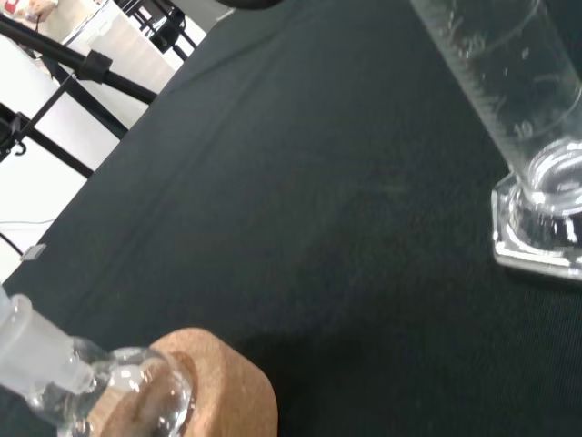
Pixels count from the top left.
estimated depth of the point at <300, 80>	422 millimetres
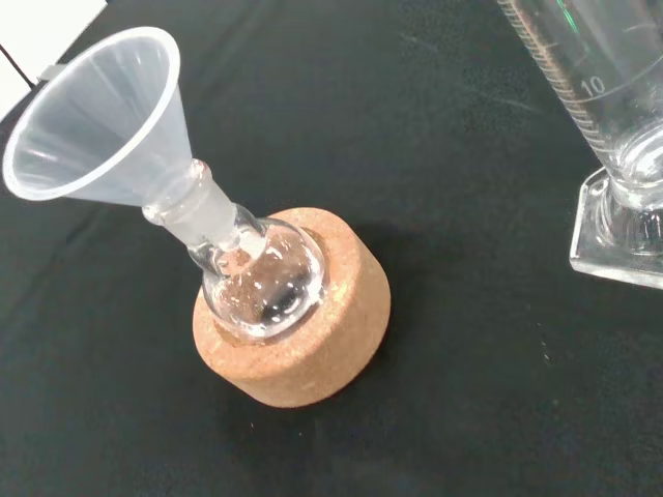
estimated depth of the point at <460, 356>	232 millimetres
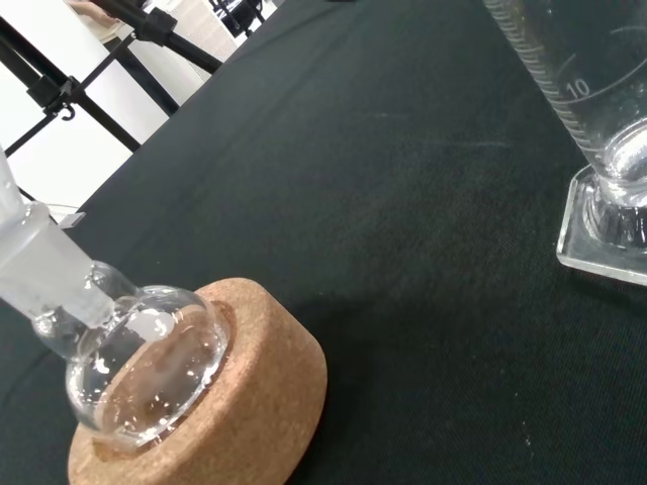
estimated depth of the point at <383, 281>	210 millimetres
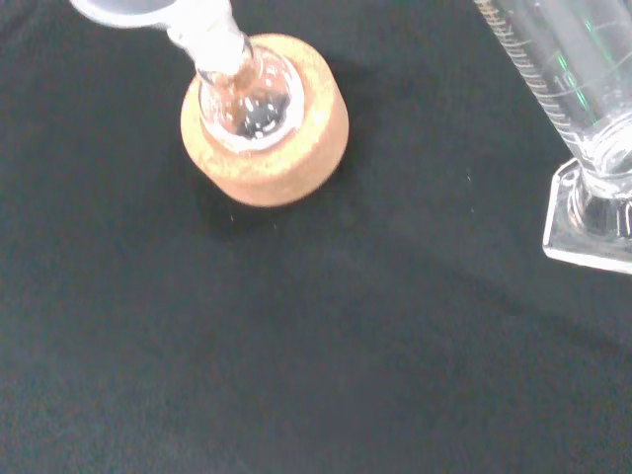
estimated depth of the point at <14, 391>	306 millimetres
